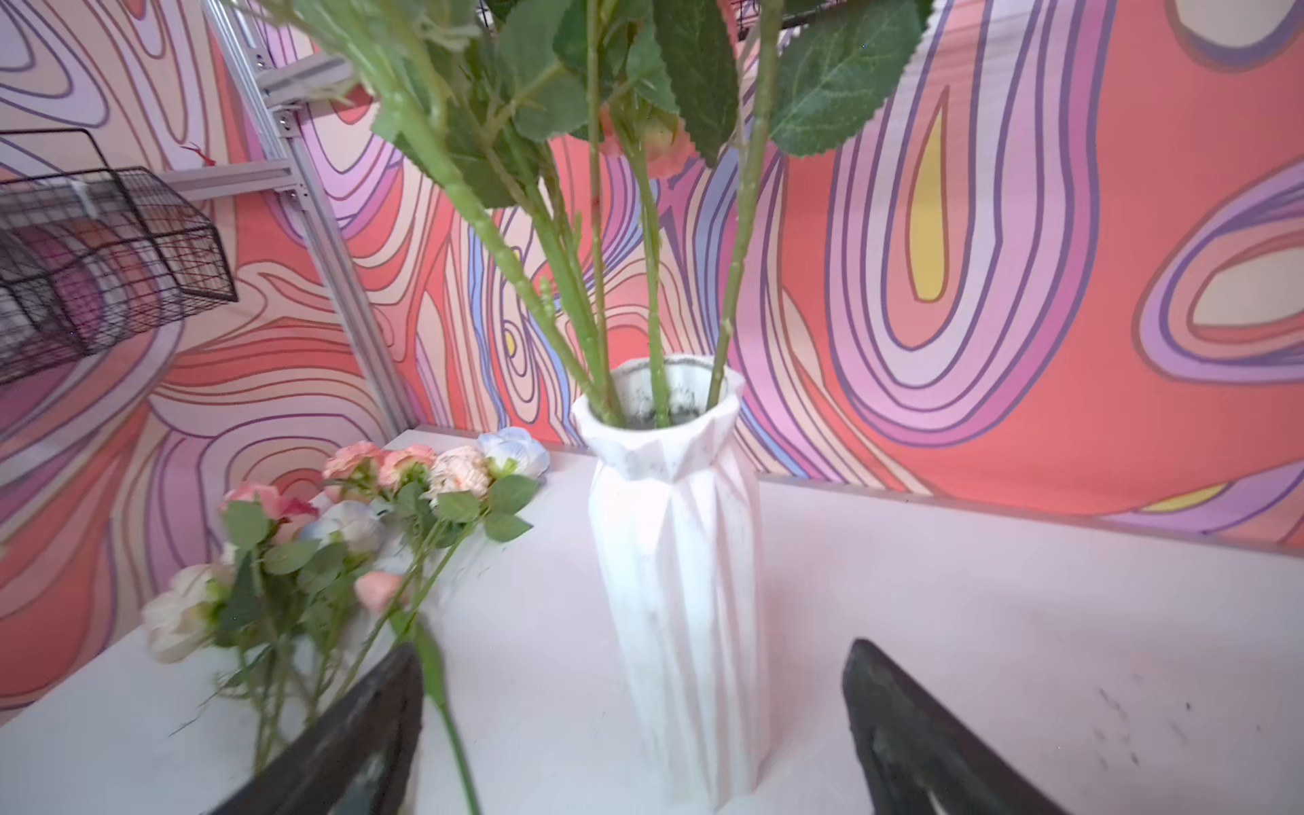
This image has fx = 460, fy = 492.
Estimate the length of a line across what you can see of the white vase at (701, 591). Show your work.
True size ≈ 6.7 cm
Edges: (610, 606), (757, 583)
Apparent size = √((757 − 610)² + (606 − 583)²) = 149 px
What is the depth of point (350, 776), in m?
0.071
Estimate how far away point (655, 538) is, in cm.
17.9
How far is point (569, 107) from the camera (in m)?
0.144
